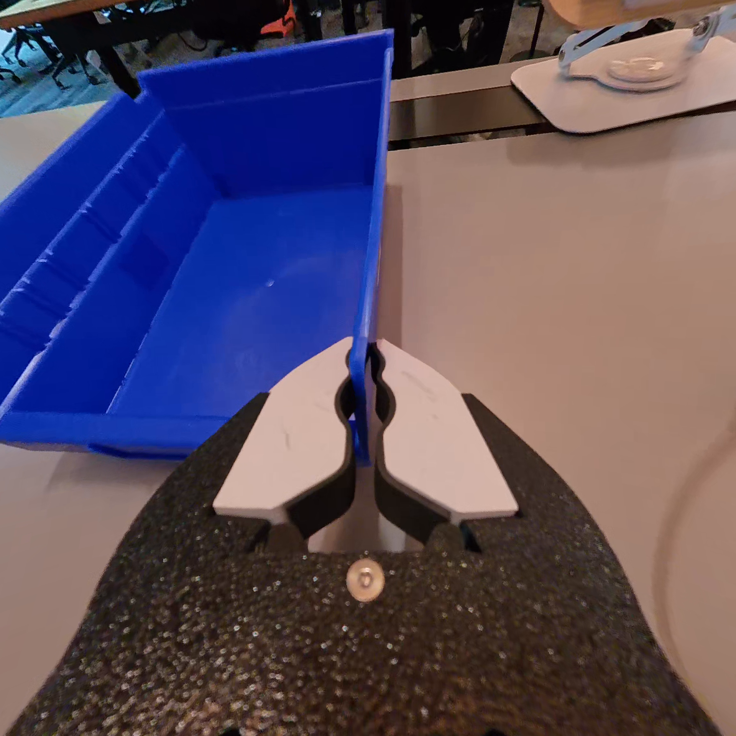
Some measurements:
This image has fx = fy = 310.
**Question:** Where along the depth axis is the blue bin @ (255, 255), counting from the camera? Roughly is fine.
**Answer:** 27 cm

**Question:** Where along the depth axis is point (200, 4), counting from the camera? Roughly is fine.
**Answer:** 118 cm

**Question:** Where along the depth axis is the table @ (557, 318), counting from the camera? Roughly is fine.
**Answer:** 21 cm

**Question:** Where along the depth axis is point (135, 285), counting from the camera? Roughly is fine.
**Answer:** 24 cm

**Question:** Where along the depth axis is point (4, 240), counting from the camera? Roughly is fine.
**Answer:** 17 cm

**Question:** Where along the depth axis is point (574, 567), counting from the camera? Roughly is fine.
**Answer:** 5 cm

